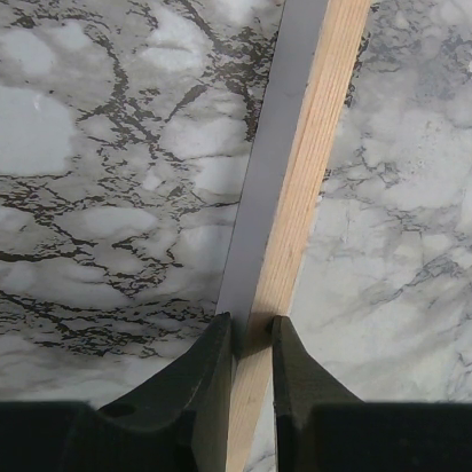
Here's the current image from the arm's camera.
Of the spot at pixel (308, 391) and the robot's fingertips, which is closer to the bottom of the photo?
the spot at pixel (308, 391)
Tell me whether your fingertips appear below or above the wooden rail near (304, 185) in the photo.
below
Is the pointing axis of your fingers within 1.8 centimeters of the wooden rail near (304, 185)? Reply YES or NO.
NO
